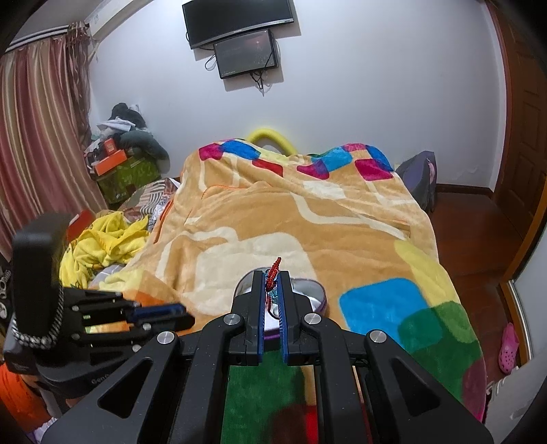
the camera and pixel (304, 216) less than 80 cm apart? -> yes
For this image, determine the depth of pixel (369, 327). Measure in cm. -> ~18.1 cm
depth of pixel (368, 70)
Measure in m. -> ~0.962 m
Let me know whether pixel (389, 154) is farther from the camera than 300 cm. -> no
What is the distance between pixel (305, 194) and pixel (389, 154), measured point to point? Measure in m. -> ~1.152 m
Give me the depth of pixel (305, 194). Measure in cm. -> ~55.3 cm
